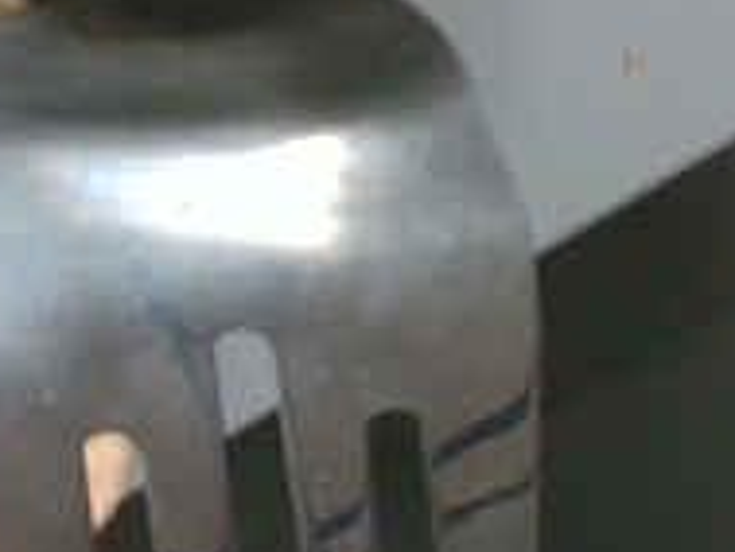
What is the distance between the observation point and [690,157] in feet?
0.82

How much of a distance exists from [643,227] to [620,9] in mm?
228

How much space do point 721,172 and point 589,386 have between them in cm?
9.5

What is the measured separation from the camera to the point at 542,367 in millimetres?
422

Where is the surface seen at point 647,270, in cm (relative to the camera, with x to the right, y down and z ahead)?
(10.1, -0.2, 42.4)

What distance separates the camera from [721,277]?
0.41 meters

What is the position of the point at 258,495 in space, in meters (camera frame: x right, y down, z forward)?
(-0.040, 0.081, 0.443)

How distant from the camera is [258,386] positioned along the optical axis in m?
0.27

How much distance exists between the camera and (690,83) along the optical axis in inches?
9.22

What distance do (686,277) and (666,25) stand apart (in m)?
0.21

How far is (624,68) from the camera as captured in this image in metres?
0.23

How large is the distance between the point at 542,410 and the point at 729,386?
0.06 m

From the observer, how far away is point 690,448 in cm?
38.6

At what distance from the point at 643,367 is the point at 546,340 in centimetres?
3.8

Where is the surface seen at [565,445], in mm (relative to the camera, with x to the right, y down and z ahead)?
(67, 57, 404)

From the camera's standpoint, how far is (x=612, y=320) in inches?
16.54

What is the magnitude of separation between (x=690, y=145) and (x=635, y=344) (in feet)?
0.57

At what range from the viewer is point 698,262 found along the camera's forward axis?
41.7 cm
